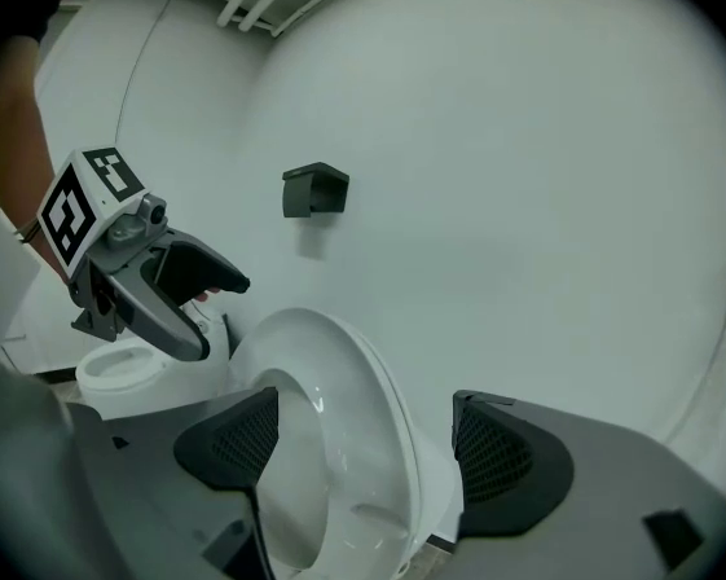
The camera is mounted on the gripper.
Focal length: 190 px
**Tell me the distance from the viewpoint to point (520,267). Reply in plain English.**
It's about 11.2 in away.

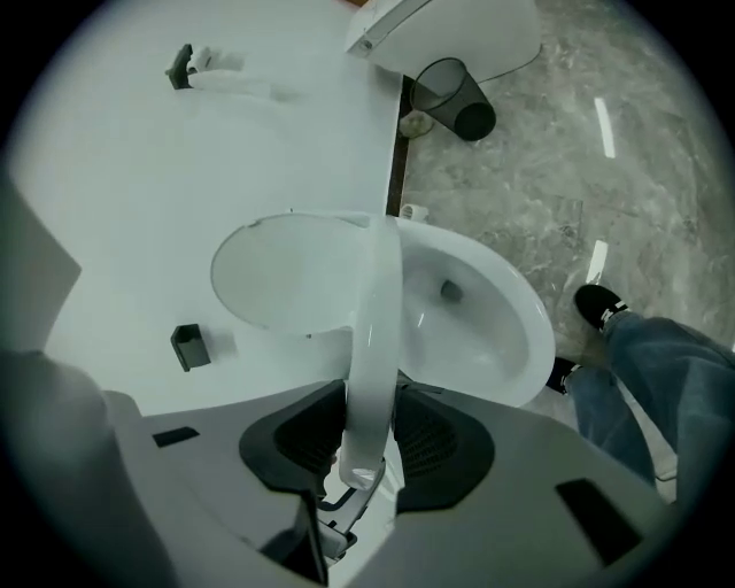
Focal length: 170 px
**Tell me the distance from the viewpoint to point (284,232). Reply in plain English.**
It's about 15.6 in away.

